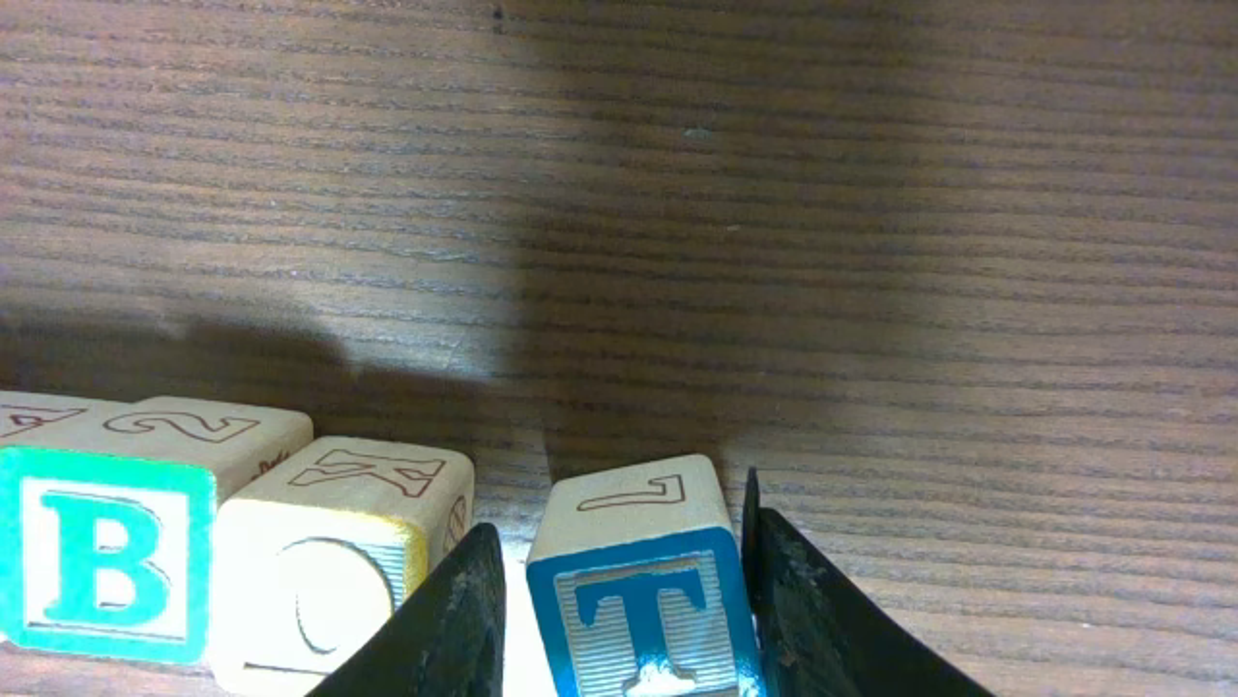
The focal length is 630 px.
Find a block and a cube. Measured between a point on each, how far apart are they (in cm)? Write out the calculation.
Block: at (639, 593), depth: about 8.1 cm
Cube: at (118, 481), depth: about 8.5 cm
Difference across the image: about 7.2 cm
Depth difference = 8.5 - 8.1 = 0.4 cm
Total distance = sqrt(difference across the image^2 + depth difference^2) = sqrt(7.2^2 + 0.4^2) = 7.2 cm
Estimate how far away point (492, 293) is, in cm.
11.0
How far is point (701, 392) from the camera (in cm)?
11.3
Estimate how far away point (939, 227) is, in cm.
10.8
